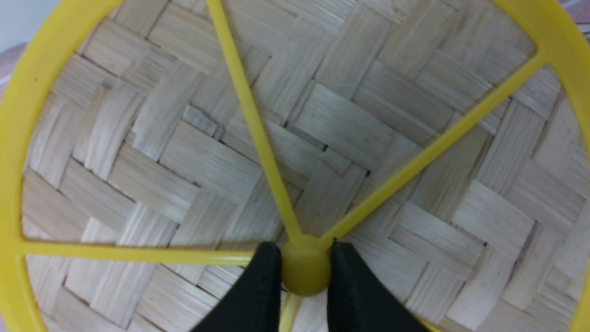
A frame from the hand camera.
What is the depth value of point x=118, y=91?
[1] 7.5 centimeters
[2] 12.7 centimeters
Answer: [2] 12.7 centimeters
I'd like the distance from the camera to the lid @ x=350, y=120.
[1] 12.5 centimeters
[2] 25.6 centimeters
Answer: [1] 12.5 centimeters
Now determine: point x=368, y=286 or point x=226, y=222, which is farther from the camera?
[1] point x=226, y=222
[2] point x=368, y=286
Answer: [1] point x=226, y=222
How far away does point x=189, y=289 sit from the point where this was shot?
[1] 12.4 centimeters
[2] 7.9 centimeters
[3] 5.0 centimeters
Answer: [1] 12.4 centimeters
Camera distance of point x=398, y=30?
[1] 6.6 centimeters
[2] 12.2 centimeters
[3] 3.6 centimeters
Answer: [2] 12.2 centimeters
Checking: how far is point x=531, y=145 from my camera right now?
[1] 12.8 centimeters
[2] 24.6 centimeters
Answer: [1] 12.8 centimeters
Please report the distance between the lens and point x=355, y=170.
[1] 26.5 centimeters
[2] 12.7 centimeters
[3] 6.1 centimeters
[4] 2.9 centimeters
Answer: [2] 12.7 centimeters
